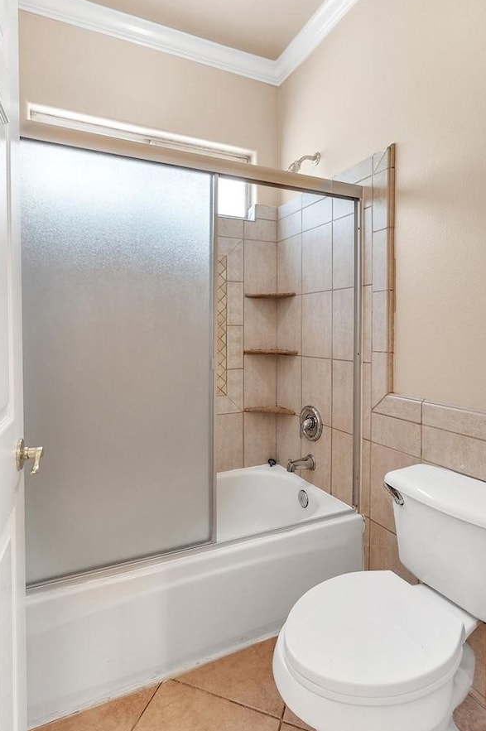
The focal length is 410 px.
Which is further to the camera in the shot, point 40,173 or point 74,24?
point 74,24

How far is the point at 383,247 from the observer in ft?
5.37

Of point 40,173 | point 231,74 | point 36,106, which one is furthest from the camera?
point 231,74

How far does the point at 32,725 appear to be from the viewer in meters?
1.26

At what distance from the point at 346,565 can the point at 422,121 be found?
1.76m

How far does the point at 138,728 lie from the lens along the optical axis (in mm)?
1257

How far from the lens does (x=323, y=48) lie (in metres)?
2.03

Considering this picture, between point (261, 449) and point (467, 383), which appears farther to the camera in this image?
point (261, 449)

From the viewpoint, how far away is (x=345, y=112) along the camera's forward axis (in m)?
1.89

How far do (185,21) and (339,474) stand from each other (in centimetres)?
232

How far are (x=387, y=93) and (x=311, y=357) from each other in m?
1.18

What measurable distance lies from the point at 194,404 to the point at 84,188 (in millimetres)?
789

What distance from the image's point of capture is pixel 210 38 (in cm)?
215

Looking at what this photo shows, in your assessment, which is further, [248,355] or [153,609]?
[248,355]

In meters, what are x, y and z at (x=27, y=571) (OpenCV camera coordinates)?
(-0.66, 0.63, 1.28)

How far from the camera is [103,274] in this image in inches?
52.7

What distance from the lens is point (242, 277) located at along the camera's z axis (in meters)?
2.43

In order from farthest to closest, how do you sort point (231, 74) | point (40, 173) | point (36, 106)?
point (231, 74) → point (36, 106) → point (40, 173)

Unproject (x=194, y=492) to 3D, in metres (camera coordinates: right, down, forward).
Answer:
(-0.18, 0.46, 1.51)

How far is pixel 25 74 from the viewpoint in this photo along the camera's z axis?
190 centimetres

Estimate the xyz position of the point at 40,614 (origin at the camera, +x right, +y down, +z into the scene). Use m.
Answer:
(-0.61, 0.75, 1.25)

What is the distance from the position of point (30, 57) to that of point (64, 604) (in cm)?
226

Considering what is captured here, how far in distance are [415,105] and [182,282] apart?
107 cm
